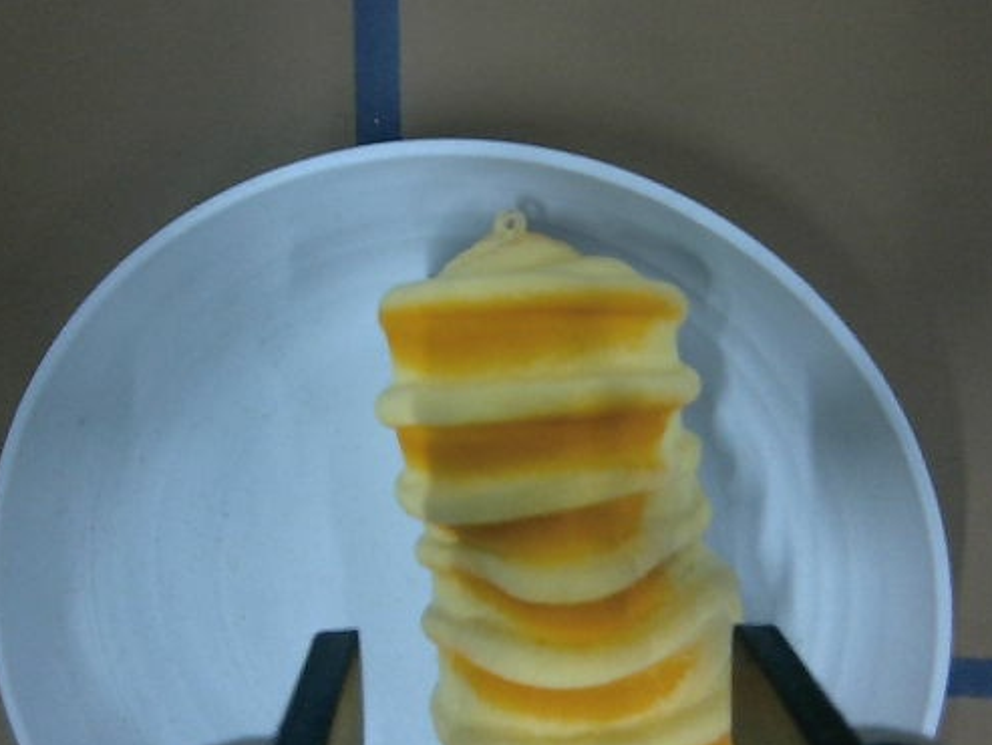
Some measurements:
Is the blue plate located at (170, 516) leftward or rightward of the gripper?
left
How far in front of the tool tip does the bread located at (540, 460) sit along the gripper's axis, ignoring sideways offset?
around 12 mm
Horizontal and vertical move so the jaws point at the bread located at (540, 460)?
left: 0 mm and up: 34 mm
What is the up/down distance the TCP must travel in the tool frame to align with the blue plate located at (170, 516)?
up: 9 mm
